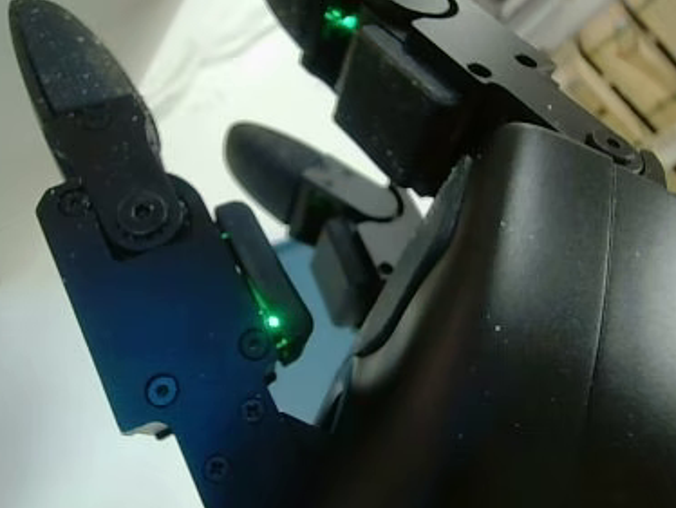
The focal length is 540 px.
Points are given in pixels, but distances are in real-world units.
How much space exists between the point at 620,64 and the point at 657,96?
0.179m

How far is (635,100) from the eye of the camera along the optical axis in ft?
6.650

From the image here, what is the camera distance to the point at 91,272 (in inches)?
2.75

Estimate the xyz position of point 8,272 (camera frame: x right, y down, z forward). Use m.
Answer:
(-0.117, 0.006, 0.191)

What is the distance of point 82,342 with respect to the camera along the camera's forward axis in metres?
0.212

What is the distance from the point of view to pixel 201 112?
340mm

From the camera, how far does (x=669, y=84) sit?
1.967 meters

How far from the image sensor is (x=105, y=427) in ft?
0.659

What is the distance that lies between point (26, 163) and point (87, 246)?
10.2 centimetres

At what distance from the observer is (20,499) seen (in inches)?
6.81

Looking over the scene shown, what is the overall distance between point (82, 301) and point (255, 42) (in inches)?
15.56

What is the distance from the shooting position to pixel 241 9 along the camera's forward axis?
435 mm

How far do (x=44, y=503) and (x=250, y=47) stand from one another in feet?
1.110

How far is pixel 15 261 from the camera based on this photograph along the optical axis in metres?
0.189

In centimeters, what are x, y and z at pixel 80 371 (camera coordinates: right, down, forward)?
(-9.8, 4.5, 20.6)

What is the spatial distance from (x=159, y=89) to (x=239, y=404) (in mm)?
302

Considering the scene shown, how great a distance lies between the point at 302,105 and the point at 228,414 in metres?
0.377

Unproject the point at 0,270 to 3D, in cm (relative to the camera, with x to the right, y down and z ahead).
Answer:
(-11.7, 0.6, 18.7)
